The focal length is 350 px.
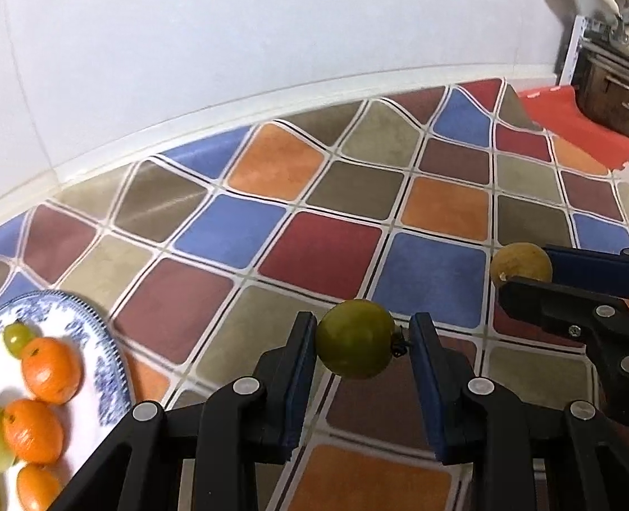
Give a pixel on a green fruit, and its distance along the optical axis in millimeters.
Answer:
(355, 339), 107 millimeters

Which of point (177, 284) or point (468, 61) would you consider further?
point (468, 61)

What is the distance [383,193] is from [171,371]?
204 mm

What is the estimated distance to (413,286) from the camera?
0.207 metres

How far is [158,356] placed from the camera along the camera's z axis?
0.183 metres

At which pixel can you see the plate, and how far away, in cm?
(103, 336), 17.8 cm

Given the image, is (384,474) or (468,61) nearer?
(384,474)

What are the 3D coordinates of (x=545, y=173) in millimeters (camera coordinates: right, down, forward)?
(232, -82, 286)

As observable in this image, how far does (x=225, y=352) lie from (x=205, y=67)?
22.3 cm

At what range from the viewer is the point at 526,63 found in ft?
1.293

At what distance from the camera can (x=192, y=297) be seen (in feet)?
0.694

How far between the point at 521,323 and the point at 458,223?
9.4 centimetres

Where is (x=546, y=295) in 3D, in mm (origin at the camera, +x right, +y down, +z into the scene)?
(86, 16, 108)

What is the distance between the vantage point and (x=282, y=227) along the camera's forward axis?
25.2 centimetres

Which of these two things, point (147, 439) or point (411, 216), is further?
point (411, 216)

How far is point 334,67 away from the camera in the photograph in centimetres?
29.9

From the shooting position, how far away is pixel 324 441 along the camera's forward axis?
0.485ft

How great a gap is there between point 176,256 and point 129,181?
82mm

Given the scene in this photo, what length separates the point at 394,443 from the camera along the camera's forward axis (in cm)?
14.4
